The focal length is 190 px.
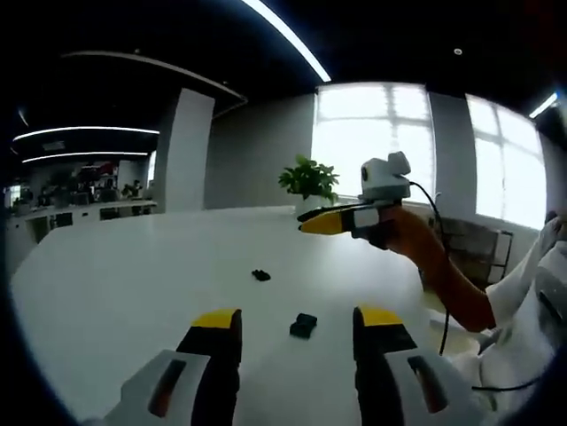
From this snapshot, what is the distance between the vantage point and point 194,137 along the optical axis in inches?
93.27

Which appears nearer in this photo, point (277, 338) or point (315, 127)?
point (277, 338)

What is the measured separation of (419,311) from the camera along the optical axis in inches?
6.80

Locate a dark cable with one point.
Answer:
(446, 329)

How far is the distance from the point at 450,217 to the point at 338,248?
2015 mm

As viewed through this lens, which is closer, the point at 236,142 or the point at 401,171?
the point at 401,171

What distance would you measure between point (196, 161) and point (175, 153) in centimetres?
38.3

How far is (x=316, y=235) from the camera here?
22.95 inches

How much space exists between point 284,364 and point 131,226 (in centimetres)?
70.8

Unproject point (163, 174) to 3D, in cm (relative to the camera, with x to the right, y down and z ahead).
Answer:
(-183.2, -68.8, 215.3)

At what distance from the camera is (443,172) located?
1560mm

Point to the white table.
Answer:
[133,284]

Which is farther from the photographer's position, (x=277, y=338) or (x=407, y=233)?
(x=407, y=233)

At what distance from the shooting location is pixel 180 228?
0.54m

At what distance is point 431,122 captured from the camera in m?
1.60

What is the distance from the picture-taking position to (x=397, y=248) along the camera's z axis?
23.9 cm

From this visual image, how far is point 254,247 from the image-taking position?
0.42 metres

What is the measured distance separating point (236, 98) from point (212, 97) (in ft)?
1.56

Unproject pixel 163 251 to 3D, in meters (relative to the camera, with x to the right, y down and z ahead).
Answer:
(-0.273, 0.061, 0.328)

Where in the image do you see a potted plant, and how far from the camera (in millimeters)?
[308, 182], 1046 millimeters
